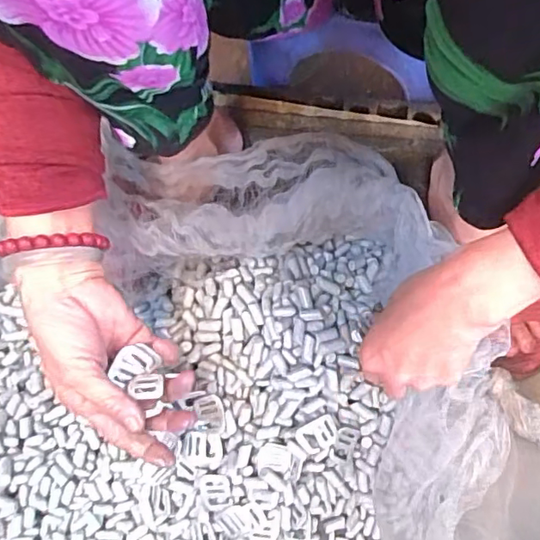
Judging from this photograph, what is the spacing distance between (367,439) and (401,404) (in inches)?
1.85

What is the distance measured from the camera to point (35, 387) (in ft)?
1.633

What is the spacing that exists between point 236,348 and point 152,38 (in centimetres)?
24.9

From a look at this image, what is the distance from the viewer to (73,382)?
0.348 m

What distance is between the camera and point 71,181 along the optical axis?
14.75 inches

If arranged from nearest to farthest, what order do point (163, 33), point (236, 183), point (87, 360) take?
1. point (163, 33)
2. point (87, 360)
3. point (236, 183)

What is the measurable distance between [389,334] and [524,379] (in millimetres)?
205

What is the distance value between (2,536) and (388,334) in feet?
1.189

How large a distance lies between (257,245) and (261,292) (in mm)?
41

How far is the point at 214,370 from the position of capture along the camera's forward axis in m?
0.458

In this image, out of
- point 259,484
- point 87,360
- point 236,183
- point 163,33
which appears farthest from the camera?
point 236,183

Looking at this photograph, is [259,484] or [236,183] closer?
[259,484]

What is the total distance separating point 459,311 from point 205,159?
0.871 ft

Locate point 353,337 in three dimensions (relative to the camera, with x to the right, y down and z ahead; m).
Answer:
(0.070, 0.057, 0.428)

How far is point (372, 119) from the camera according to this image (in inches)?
23.08

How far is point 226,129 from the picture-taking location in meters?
0.543

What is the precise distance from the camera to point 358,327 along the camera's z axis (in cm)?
43.2

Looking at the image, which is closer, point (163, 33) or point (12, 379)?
point (163, 33)

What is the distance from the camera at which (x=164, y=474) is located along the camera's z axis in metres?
0.455

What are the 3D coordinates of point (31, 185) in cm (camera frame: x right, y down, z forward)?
(-14.9, -5.1, 36.8)

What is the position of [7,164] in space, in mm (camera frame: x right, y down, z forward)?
(-161, -63, 364)

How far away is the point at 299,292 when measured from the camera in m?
0.446

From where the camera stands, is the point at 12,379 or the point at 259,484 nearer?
the point at 259,484
